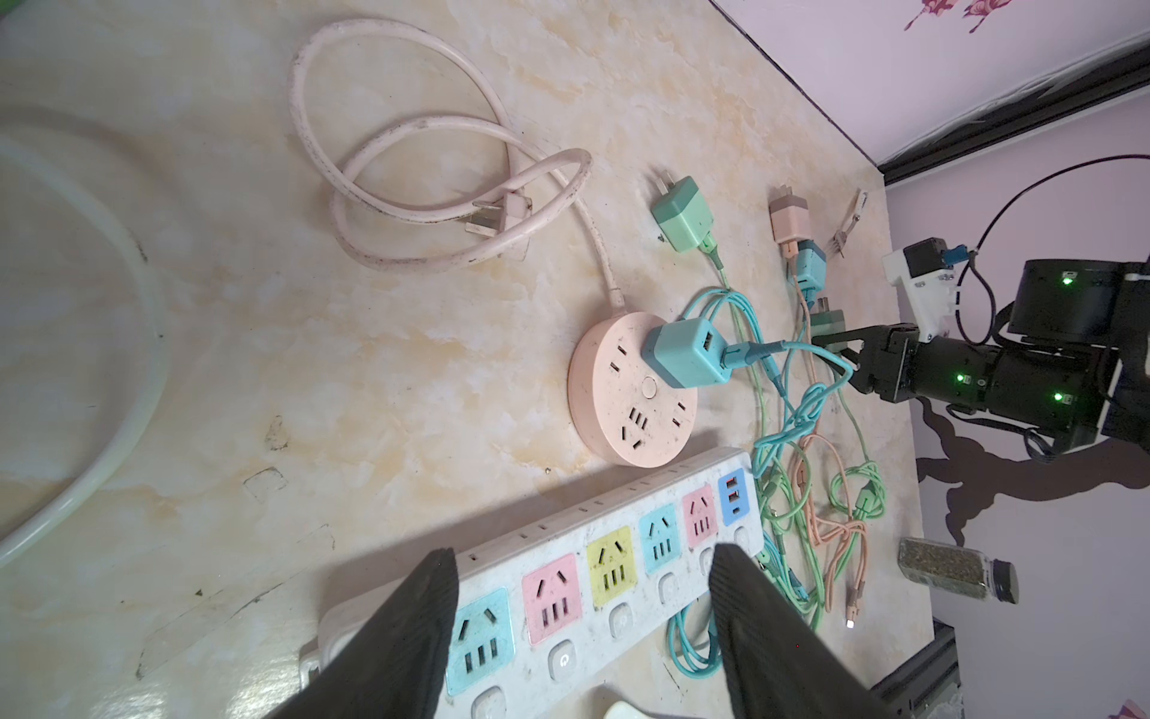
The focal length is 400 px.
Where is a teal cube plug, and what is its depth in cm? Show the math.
Location: (684, 218)
Opposite edges: (669, 191), (699, 248)
Size in pixels = √((699 − 669)² + (248 − 191)²) = 64 px
Actual size ≈ 5.1 cm
Distance = focal length × actual size / size in pixels = 400 × 5.1 / 64 = 31.9 cm
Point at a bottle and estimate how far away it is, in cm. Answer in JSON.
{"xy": [948, 567], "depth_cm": 50.9}
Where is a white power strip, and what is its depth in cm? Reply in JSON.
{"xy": [569, 588], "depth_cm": 22.2}
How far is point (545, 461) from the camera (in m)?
0.257
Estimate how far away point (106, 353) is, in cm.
15.5
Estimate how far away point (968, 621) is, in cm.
61.3
